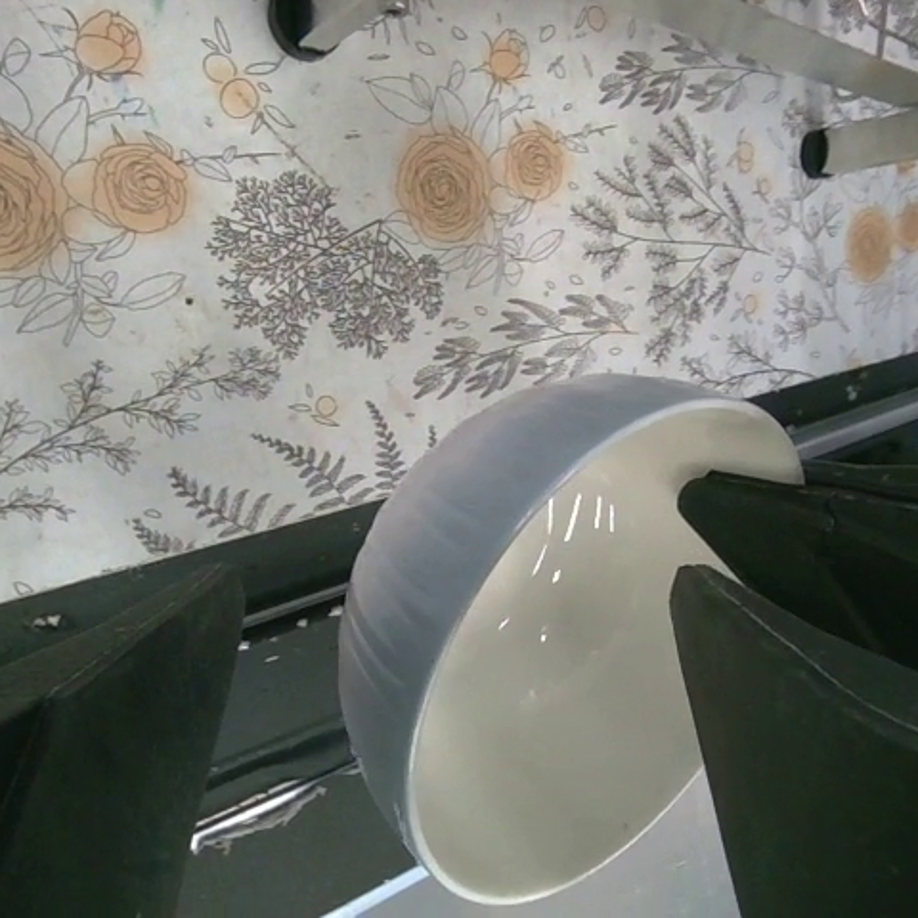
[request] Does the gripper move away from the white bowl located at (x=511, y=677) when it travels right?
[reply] no
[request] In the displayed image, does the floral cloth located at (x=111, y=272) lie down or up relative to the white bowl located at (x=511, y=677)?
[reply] up
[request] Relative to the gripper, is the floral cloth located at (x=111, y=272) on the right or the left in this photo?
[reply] left
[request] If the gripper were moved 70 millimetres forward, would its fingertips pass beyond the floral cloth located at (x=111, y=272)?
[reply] no
